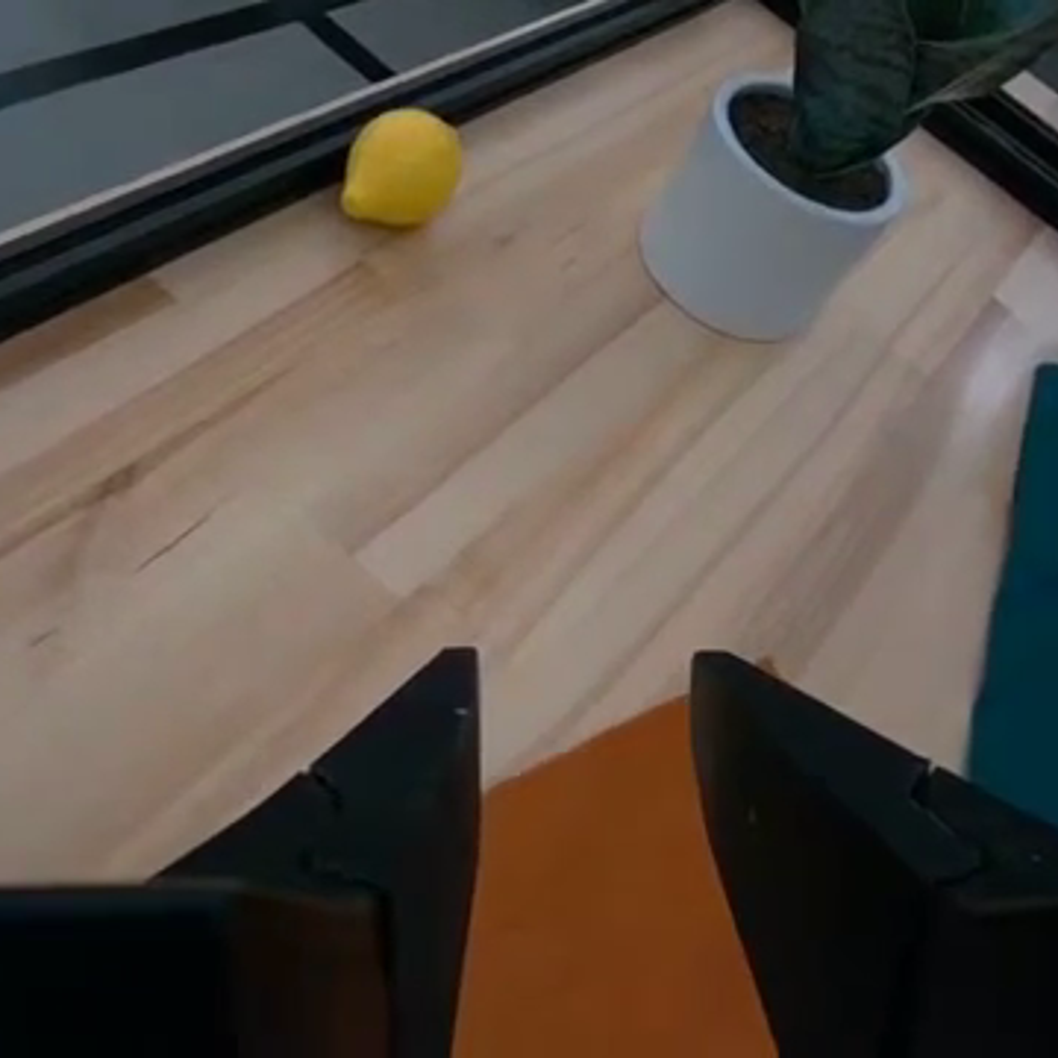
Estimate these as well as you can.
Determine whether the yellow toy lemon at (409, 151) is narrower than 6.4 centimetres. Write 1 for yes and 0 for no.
1
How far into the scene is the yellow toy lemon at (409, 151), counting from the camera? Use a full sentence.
The yellow toy lemon at (409, 151) lies at roughly 38.3 centimetres from the camera.
